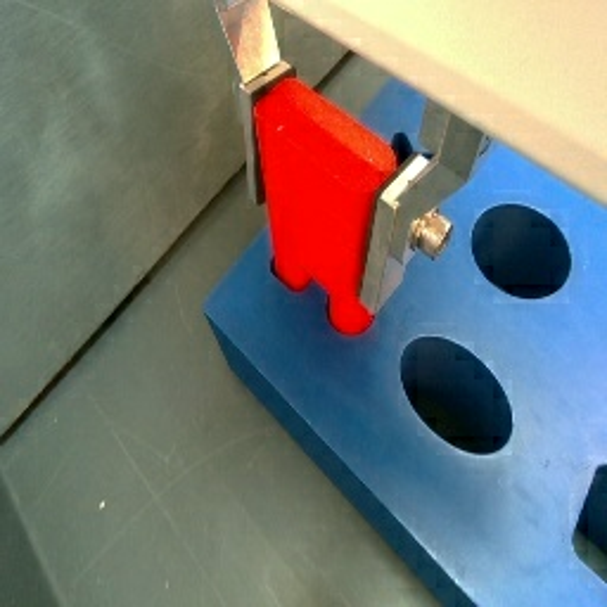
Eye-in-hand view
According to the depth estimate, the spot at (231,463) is 0.200 m from the camera.
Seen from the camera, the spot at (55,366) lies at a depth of 0.229 m.
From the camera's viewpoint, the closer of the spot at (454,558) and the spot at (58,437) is the spot at (454,558).
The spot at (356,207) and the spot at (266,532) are 0.132 m apart.
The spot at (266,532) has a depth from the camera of 0.184 m.
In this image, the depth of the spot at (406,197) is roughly 0.104 m.
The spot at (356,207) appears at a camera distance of 0.114 m.
